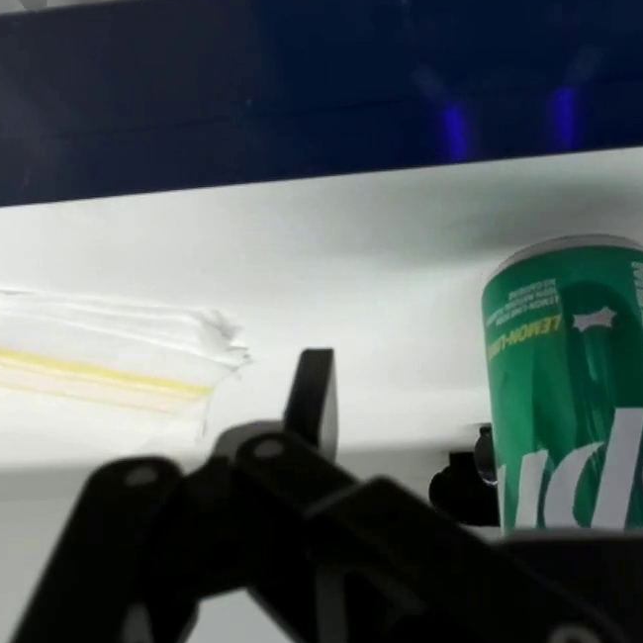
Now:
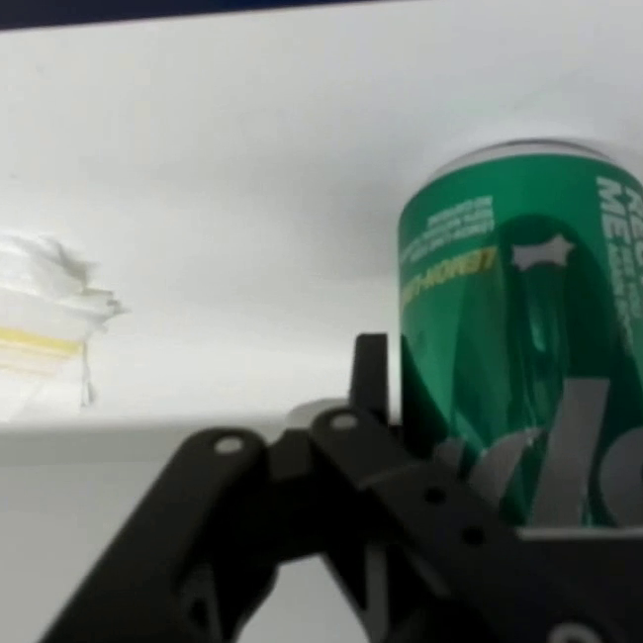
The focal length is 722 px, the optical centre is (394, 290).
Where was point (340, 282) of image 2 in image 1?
[426, 336]
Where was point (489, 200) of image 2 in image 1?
[553, 281]
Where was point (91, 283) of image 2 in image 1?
[234, 341]
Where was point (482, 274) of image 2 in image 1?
[551, 334]
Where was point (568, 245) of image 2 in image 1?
[612, 313]
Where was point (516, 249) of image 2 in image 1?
[576, 317]
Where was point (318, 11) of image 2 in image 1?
[440, 169]
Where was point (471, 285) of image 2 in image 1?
[541, 341]
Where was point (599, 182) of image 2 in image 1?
[633, 265]
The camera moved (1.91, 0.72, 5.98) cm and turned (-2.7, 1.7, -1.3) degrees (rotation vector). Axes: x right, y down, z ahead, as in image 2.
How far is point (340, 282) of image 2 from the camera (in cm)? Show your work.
Match in image 1: (426, 336)
Lens distortion: small
Corrected for the turn = (426, 336) rotated by (2.7, -1.7, 1.3) degrees = (404, 302)
Parallax in x = 404 - 340 = 64 px
Pixels from centre = 404 - 394 = 10 px
Depth = (focal length * move right - pixels from centre * move ahead) / parallax = (722 * 1.91 - 10 * 5.98) / 64 = (1379.02 - 59.8) / 64 = 1319.22 / 64 = 20.6 cm
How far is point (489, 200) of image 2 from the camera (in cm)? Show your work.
Match in image 1: (553, 281)
Lens distortion: small
Corrected for the turn = (553, 281) rotated by (2.7, -1.7, 1.3) degrees = (531, 250)
Parallax in y = 250 - 200 = 50 px
Pixels from centre = 250 - 290 = -40 px
Depth = (focal length * move down - pixels from centre * move ahead) / parallax = (722 * 0.72 - (-40) * 5.98) / 50 = (519.84 - (-239.2)) / 50 = 759.04 / 50 = 15.2 cm
